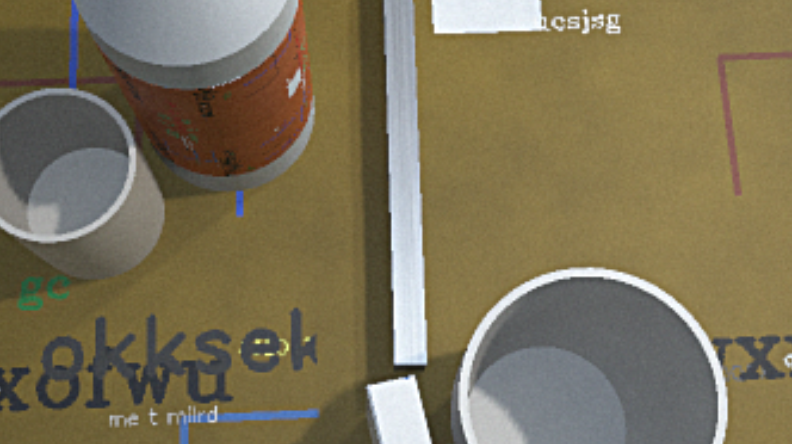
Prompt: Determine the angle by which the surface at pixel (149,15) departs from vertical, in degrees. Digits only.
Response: 32

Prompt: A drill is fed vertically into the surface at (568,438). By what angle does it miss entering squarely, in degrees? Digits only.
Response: 0

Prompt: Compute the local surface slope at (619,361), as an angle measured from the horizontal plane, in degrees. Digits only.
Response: 81

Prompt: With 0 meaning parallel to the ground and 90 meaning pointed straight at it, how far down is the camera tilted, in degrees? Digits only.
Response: 72

